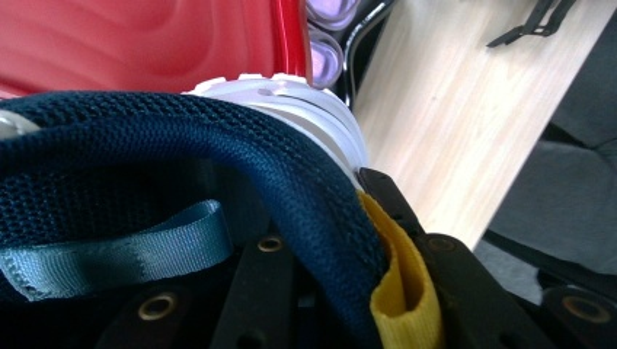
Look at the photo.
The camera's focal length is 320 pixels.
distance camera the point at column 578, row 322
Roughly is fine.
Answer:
Approximately 5 cm.
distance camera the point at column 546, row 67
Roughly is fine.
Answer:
Approximately 42 cm.
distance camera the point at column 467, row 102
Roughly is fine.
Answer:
Approximately 45 cm.
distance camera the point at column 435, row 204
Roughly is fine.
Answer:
Approximately 48 cm.
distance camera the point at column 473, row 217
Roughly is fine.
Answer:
Approximately 47 cm.
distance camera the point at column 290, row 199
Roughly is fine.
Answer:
Approximately 7 cm.
